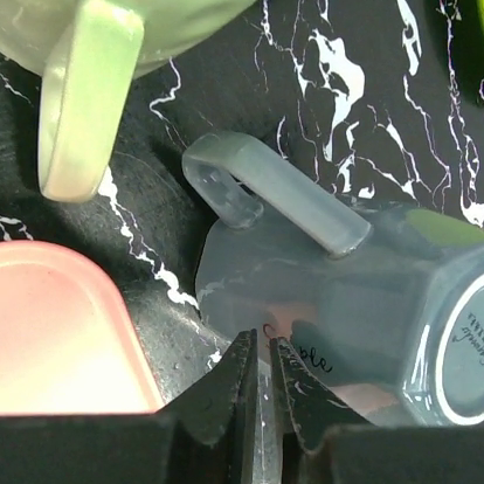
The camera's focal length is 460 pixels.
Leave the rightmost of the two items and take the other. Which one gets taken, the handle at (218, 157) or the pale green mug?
The pale green mug
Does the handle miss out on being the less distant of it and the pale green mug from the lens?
Yes
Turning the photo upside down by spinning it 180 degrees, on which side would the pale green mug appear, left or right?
Right
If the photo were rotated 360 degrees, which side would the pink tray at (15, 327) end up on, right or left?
Left
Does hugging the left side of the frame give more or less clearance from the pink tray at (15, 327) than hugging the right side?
Less
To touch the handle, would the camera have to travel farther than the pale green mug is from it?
Yes
